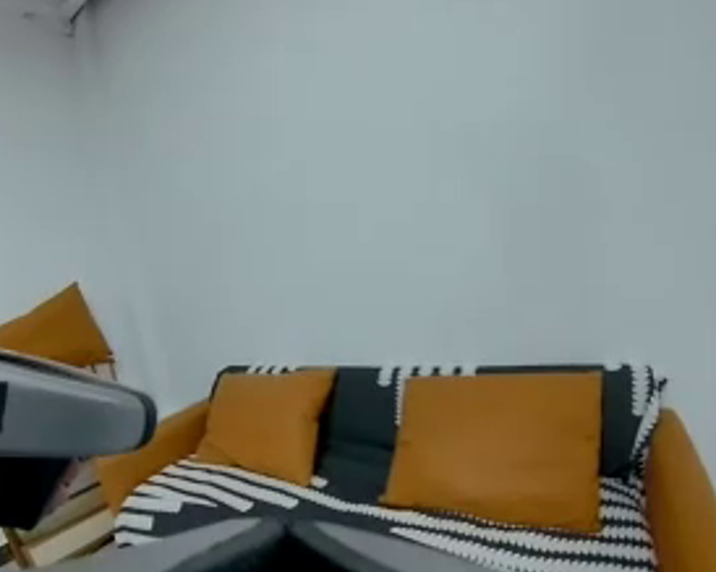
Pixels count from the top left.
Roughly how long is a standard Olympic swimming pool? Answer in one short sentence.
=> An Olympic swimming pool is 50 metres long.
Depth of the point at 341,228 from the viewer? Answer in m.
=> 1.37 m
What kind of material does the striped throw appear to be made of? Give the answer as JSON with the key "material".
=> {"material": "fabric"}
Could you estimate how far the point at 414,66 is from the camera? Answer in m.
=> 1.18 m
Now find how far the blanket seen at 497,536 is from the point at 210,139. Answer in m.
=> 1.74 m
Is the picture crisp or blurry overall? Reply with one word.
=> Blurry
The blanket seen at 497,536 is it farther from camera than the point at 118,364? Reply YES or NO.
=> NO
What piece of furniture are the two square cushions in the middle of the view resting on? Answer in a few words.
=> On the sofa
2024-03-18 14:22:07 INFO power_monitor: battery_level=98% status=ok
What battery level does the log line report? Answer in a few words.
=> 98%
